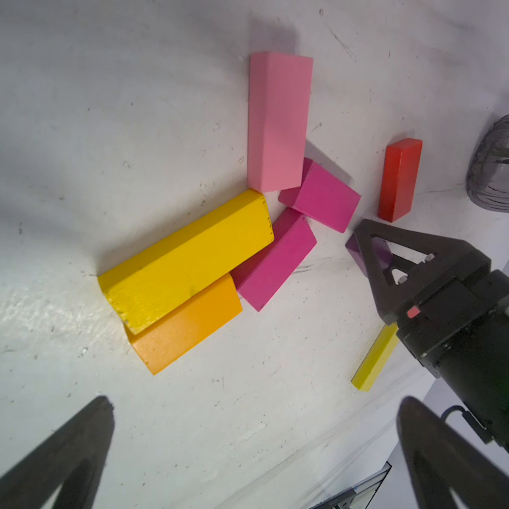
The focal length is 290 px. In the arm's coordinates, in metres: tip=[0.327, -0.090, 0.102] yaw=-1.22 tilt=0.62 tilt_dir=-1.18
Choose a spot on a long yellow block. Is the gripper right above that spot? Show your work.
Long yellow block: pixel (185, 259)
Where the gripper would land: (179, 304)
Offset right in the image ≈ 0.006 m
Offset up in the image ≈ 0.023 m
Image right, in the arm's axes = (cos(yaw), sin(yaw)) = (cos(-1.22), sin(-1.22)) = (0.344, -0.939)
Image up, in the arm's axes = (-sin(yaw), cos(yaw)) = (0.939, 0.344)
Move = offset right * image right + offset up * image up = 0.006 * (0.344, -0.939) + 0.023 * (0.939, 0.344) = (0.024, 0.002) m
Target = tip + move = (0.327, -0.090) + (0.024, 0.002) = (0.351, -0.088) m
Length of the move = sqrt(0.024^2 + 0.002^2) = 0.024 m
Lined up (within 0.02 m)? 0.024 >= 0.02, so no
